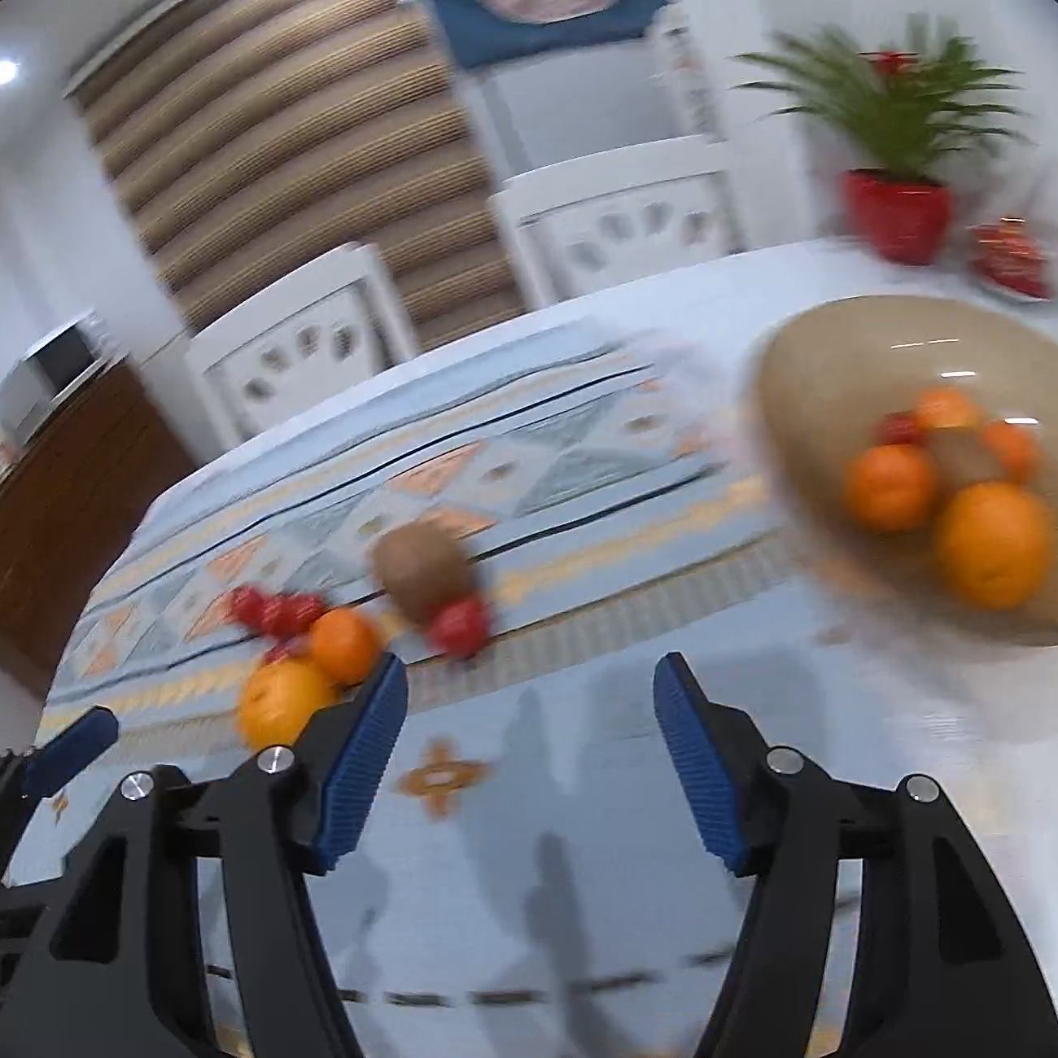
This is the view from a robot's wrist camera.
Question: From the camera's viewpoint, would 'go right of the red cherry tomato at x=461, y=630' be a good hint for finding the tangerine at x=890, y=483?
Answer: Yes

Question: Which side edge, left or right, could the tangerine at x=890, y=483 reach with the shorter sideways trip?
Answer: Right

